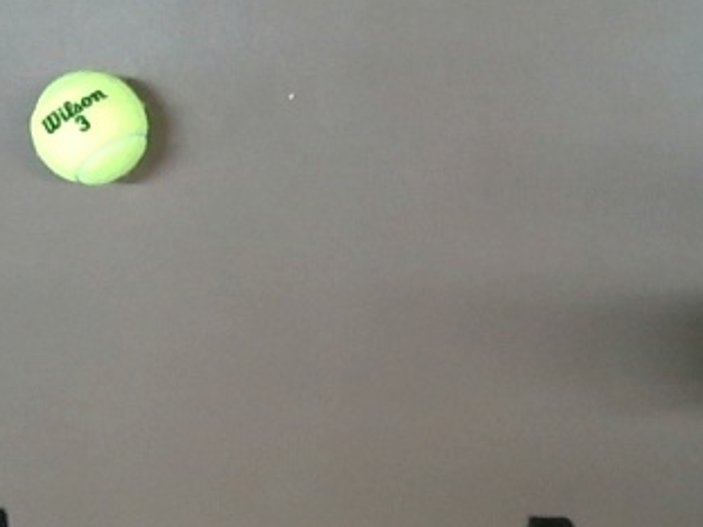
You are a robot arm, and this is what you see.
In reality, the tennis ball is 6.8 centimetres wide.
